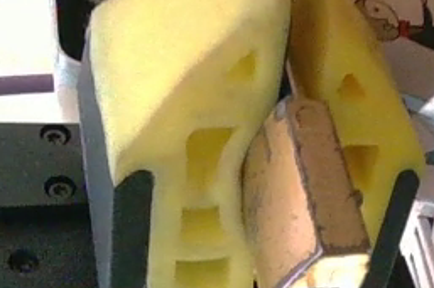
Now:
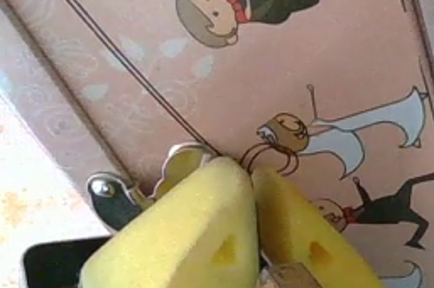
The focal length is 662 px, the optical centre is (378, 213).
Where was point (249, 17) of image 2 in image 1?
out of view
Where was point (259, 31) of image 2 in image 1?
out of view
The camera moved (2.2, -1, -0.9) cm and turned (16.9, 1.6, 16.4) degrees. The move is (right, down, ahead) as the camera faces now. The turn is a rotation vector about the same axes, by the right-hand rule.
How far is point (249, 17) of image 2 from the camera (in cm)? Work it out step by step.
Same point in image 1: out of view, so can't triangulate
Depth ≈ 13.0 cm
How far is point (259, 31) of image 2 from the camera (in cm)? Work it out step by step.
Same point in image 1: out of view, so can't triangulate
Depth ≈ 13.2 cm
